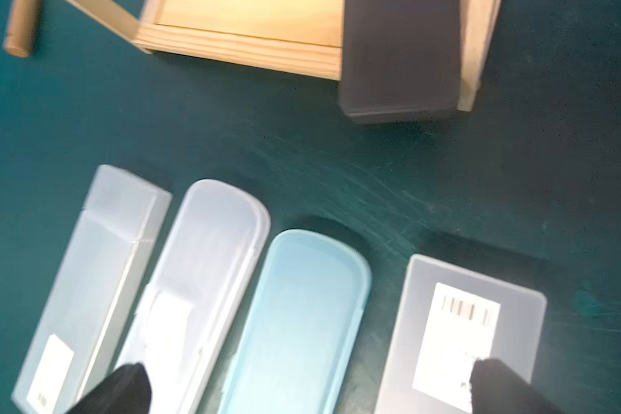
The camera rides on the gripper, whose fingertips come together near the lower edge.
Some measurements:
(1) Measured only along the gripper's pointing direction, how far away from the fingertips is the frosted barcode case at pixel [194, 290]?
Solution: approximately 0.149 metres
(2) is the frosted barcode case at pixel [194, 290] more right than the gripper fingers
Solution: nope
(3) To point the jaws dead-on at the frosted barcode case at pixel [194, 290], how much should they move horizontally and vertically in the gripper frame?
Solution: 0.087 metres to the left / 0.099 metres down
